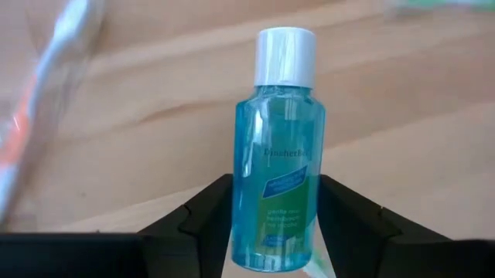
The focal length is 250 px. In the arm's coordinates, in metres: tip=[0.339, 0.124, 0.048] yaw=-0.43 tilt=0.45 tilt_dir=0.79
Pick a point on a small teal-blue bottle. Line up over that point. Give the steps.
Small teal-blue bottle: at (278, 174)
Where the gripper would land: (273, 185)
Gap right in the image: about -0.003 m
Gap up in the image: about 0.005 m
Image right, in the arm's axes = (cos(yaw), sin(yaw)) = (cos(-0.43), sin(-0.43)) = (0.909, -0.417)
Image up, in the arm's axes = (-sin(yaw), cos(yaw)) = (0.417, 0.909)
Move = gap right * image right + gap up * image up = -0.003 * (0.909, -0.417) + 0.005 * (0.417, 0.909) = (-0.001, 0.006) m
New position = tip + move = (0.339, 0.124) + (-0.001, 0.006) = (0.338, 0.130) m
Distance to move = sqrt((-0.001)^2 + 0.006^2) = 0.006 m
Already lined up (within 0.02 m)? 0.006 < 0.02, so yes
